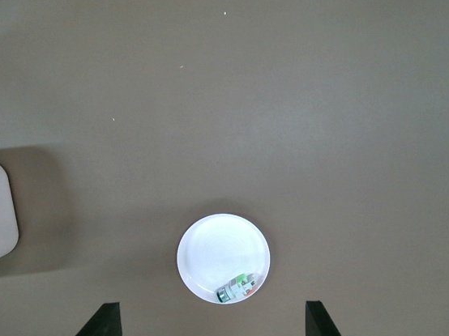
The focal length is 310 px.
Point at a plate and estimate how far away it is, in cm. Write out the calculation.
Pixel: (224, 248)
Endpoints: (177, 259), (269, 259)
Size in pixels = 269 - 177 = 92 px
Actual size ~ 18.2 cm
Distance from the camera = focal length * actual size / size in pixels = 310 * 18.2 / 92 = 61.3 cm
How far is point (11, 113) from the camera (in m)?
0.613
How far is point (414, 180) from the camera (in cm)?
61.5
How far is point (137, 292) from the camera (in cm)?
64.9
